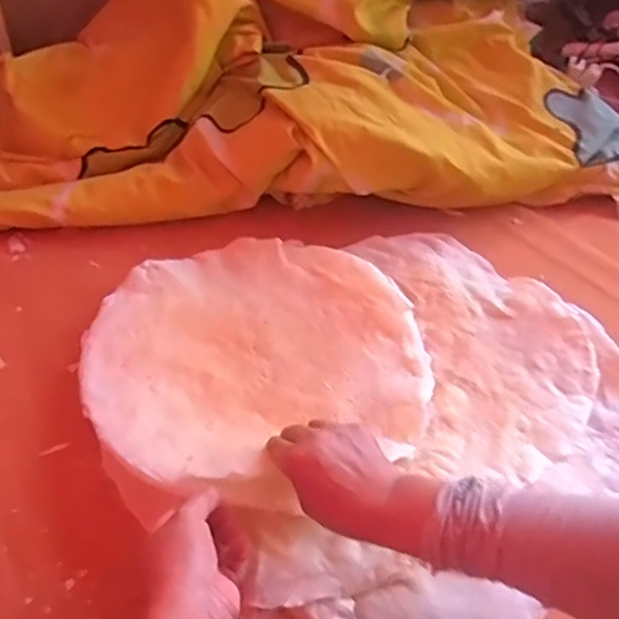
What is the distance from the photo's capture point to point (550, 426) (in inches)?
25.40

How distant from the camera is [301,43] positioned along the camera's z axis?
2.936ft

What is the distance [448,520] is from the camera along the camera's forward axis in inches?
17.09

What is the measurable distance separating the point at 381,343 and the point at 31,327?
0.393 metres

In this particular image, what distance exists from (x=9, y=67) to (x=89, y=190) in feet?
0.783

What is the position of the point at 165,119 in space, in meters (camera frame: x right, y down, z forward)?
(-0.197, -0.259, 0.838)

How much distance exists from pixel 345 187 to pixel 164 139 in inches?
10.39

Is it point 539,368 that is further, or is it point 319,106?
point 319,106

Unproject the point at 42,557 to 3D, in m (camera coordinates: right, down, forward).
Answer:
(-0.229, 0.212, 0.529)

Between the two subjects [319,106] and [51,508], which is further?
[319,106]

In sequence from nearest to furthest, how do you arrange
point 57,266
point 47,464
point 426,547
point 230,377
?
1. point 426,547
2. point 47,464
3. point 230,377
4. point 57,266

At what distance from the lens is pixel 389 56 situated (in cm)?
85.1

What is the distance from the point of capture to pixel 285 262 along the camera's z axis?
76.0 centimetres

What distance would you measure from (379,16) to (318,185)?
0.861 ft

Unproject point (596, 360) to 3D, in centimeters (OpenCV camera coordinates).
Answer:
(30.5, 5.4, 69.8)

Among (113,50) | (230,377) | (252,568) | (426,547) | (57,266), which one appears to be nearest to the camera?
(426,547)

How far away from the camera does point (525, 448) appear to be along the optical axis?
24.53 inches

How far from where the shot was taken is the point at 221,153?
2.626 ft

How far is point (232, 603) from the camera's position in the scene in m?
0.425

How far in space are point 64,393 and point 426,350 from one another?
1.272 feet

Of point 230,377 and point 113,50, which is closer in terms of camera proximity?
point 230,377

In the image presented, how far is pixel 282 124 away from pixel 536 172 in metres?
0.344

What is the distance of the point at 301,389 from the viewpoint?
2.125 feet
